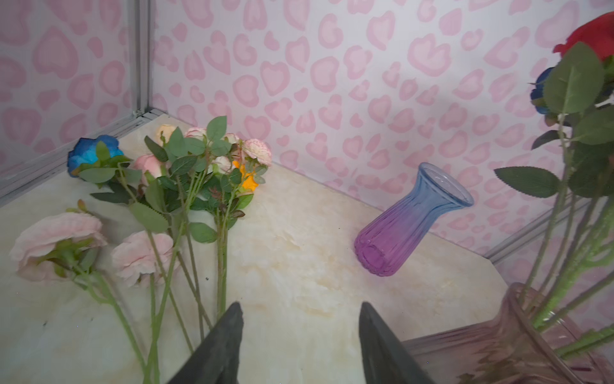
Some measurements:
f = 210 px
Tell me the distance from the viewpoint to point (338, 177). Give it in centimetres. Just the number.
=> 65.4
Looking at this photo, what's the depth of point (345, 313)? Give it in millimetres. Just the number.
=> 367
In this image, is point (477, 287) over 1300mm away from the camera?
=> No.
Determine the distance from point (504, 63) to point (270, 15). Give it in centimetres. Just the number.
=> 52.1
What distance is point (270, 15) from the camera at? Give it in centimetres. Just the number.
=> 45.6
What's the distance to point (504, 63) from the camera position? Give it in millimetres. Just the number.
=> 471
